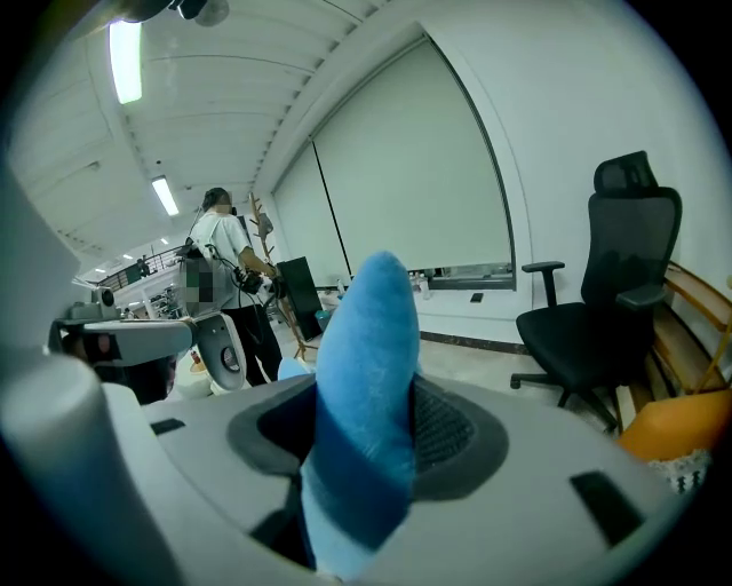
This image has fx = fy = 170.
Could you estimate how much farther the spot at (462, 227) is from the camera than the spot at (387, 410), in centimetres? Answer: 101.5cm
Say which is more distant from the camera: the spot at (483, 204) or the spot at (313, 250). Answer: The spot at (313, 250)
Tell me how far into the scene the spot at (350, 261) sits, measured from the camera. (Unit: centimetres) Answer: 205.8cm
Which one is more in the foreground, the spot at (341, 351) or the spot at (389, 231)? Answer: The spot at (341, 351)
What is the Euclidean distance between the spot at (313, 250) and the spot at (387, 410), in centimetres? Answer: 269.2cm
